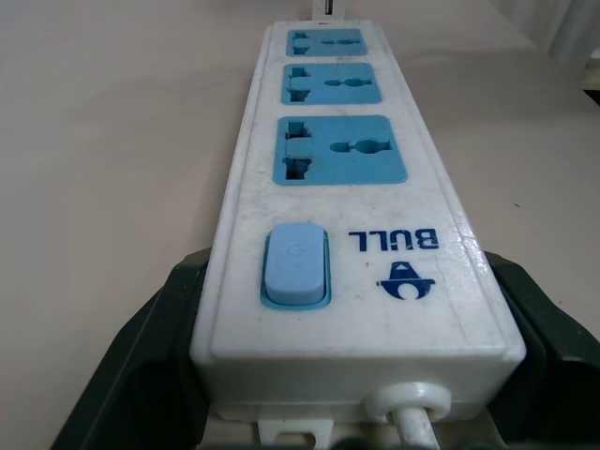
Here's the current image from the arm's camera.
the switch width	1.1 cm.
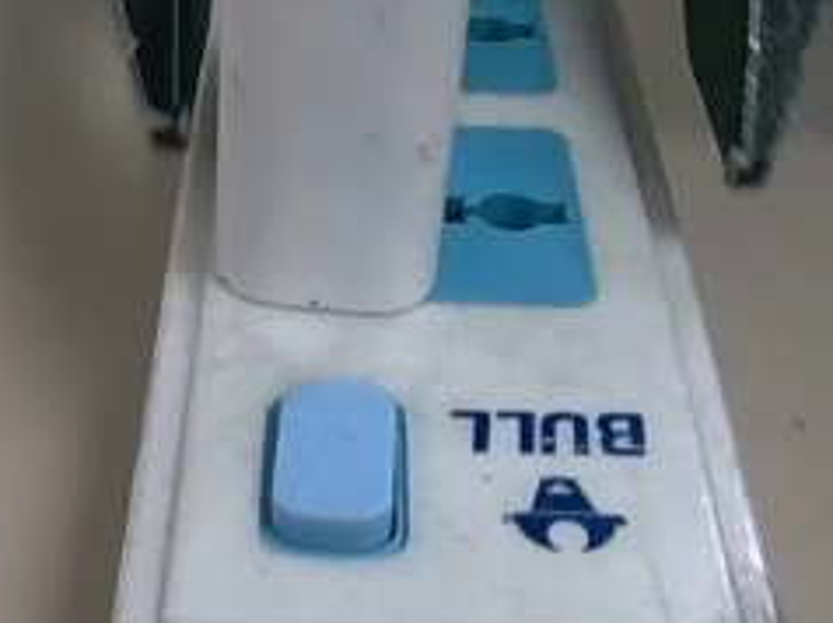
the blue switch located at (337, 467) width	1.2 cm.
